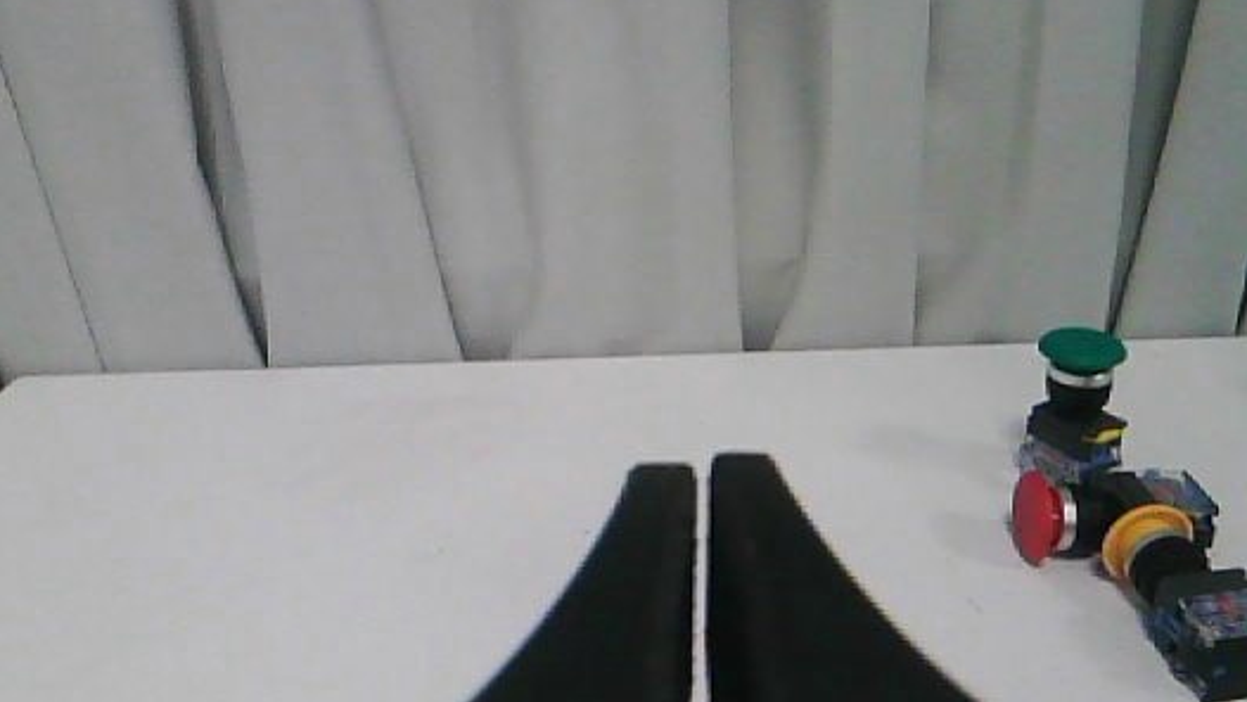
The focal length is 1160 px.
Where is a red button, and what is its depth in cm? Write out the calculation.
Position in the image: (1037, 496)
Opposite edges: (1038, 470), (1038, 563)
Size in pixels = 563 - 470 = 93 px
Physical size ≈ 3.9 cm
Depth = focal length * physical size / size in pixels = 1160 * 3.9 / 93 = 48.6 cm
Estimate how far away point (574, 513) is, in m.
0.561
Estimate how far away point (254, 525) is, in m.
0.557
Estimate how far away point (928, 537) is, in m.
0.533
